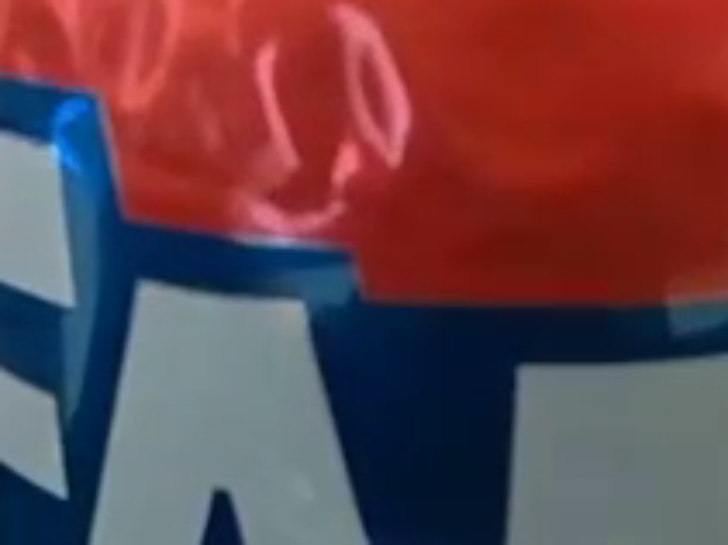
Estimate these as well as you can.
[request] What distance separates the red Fanta can at x=533, y=319 from point x=564, y=143? Answer in a sentence.
[reply] It comes to 0.008 m.
[request] the depth at the red Fanta can at x=533, y=319? Answer in a sentence.
[reply] It's 0.050 m away.
[request] I'm wondering how far point x=657, y=508 is from point x=1, y=270. Tell me briefly.
[reply] About 0.034 m.
[request] the depth at point x=315, y=453? Answer in a sentence.
[reply] It's 0.052 m away.
[request] Are the camera and point x=564, y=143 less than 0.03 m apart? (Y/N)
[reply] N
[request] From the camera, how far is point x=657, y=508? Tell me briefly.
[reply] 0.054 m, roughly.
[request] What distance is there between point x=557, y=453 and point x=139, y=477? Tell me briefly.
[reply] Roughly 0.020 m.
[request] point x=557, y=453 further than 0.13 m from cam
(Y/N)
[reply] N
